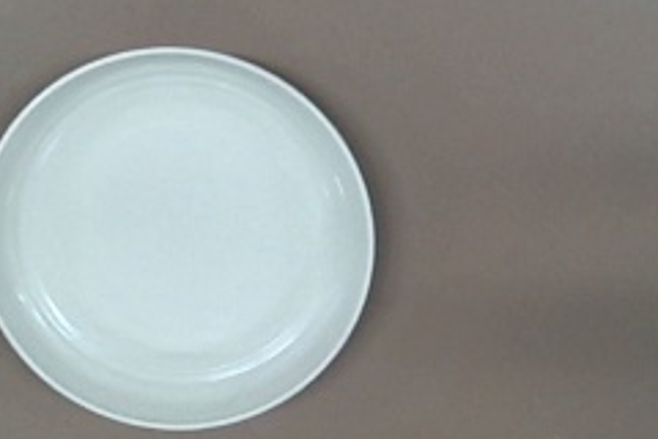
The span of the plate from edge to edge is 20.1 cm.
